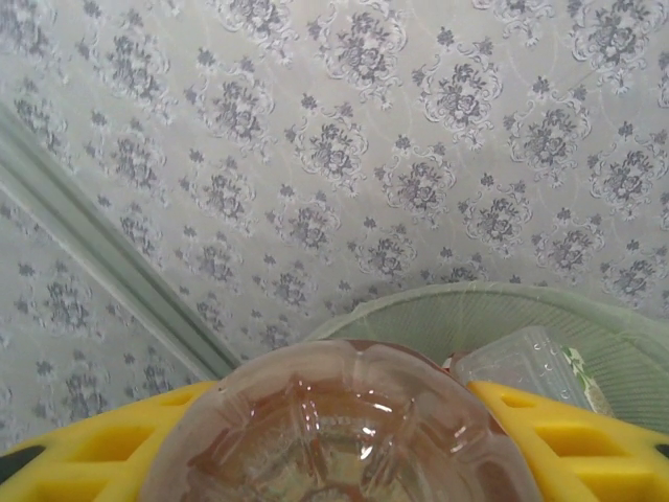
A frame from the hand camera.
**Question:** Depth check: which is nearer the camera, the spot at (561,256) or the spot at (353,81)?
**Answer:** The spot at (353,81)

**Question:** Which is closer to the camera if you compare the spot at (544,150) and the spot at (211,290)?
**Answer:** The spot at (544,150)

**Question:** What is the depth value of the spot at (218,402)? Roughly is fine.
**Answer:** 8 cm

**Question:** How far away from the viewer does the spot at (613,55) sit? Roughly is fine.
**Answer:** 31 cm

**Question:** What depth would a depth sensor at the camera report for the spot at (455,60)? Roughly is fine.
**Answer:** 31 cm

